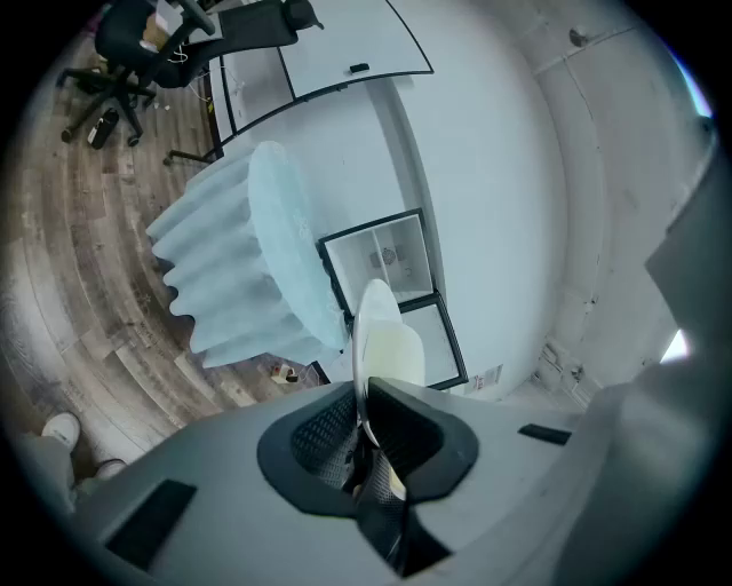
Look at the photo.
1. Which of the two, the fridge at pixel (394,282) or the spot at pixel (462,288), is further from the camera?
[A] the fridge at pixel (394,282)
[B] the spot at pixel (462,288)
[B]
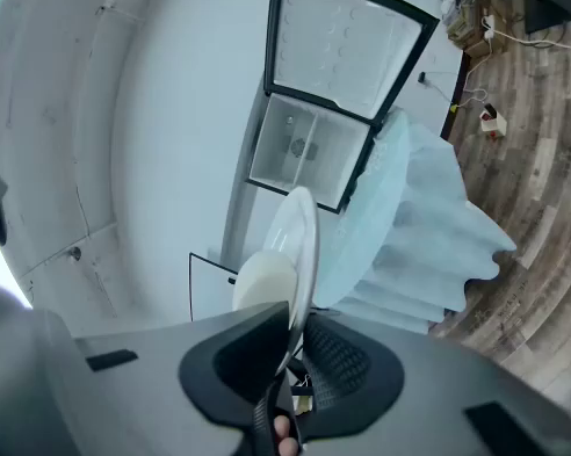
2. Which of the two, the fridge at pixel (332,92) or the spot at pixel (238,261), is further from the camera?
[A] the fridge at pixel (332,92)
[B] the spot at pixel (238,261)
[B]
